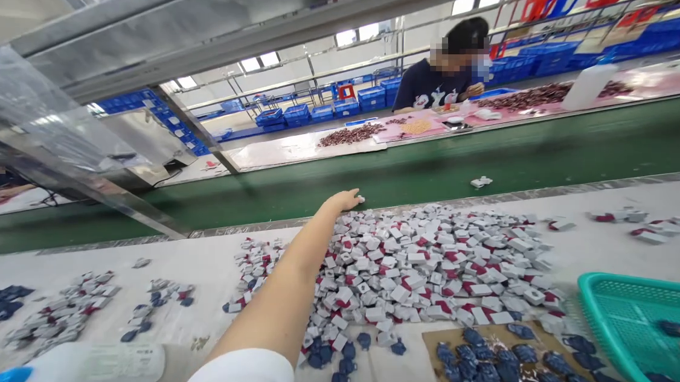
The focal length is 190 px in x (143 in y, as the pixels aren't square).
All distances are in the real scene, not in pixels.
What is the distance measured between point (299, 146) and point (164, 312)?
3.014 ft

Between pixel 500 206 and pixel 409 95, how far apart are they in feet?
3.34

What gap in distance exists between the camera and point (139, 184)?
0.90 metres

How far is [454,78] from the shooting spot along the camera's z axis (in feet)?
3.53

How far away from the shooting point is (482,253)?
0.33 meters

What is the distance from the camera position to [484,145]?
70.5cm

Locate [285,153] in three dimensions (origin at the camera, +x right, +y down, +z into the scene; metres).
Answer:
(-0.277, -0.249, 0.944)

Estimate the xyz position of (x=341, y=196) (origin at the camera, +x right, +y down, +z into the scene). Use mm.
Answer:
(2, 17, 410)

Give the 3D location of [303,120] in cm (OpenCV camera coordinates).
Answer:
(-72.1, -181.8, 371.2)

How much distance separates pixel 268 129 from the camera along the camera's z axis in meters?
3.70

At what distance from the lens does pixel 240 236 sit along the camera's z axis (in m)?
0.49

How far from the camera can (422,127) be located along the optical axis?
34.76 inches

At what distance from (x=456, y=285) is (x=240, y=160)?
1.06 metres

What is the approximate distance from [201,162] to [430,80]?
144.8 cm

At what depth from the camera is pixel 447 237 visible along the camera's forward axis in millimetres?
349

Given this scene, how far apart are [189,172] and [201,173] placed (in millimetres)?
123

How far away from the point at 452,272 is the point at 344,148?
0.69m

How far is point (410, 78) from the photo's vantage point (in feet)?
3.62
